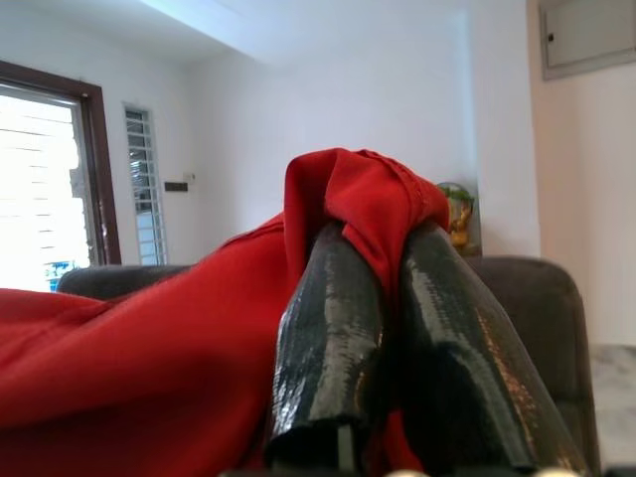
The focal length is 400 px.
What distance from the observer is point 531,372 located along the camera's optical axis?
0.062m

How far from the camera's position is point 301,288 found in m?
0.061

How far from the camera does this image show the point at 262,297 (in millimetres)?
88

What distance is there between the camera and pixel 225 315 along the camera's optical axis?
84 mm

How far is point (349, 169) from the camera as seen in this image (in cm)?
8.5

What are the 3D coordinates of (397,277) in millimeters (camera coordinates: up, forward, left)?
(-7, 65, -13)

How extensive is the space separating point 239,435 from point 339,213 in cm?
4.4

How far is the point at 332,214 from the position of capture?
0.254ft

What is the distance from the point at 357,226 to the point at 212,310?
0.038 m

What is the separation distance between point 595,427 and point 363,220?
0.687 meters

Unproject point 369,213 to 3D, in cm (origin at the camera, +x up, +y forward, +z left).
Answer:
(0.4, 6.9, -0.9)

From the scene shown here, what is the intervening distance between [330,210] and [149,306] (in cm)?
4.3

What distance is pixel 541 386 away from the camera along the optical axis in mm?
62

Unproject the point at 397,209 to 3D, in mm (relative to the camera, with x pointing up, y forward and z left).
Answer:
(5, 72, -14)

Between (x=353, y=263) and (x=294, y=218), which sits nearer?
(x=353, y=263)

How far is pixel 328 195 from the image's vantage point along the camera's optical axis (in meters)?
0.082

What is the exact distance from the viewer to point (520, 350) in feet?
0.201

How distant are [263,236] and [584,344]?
0.651 metres
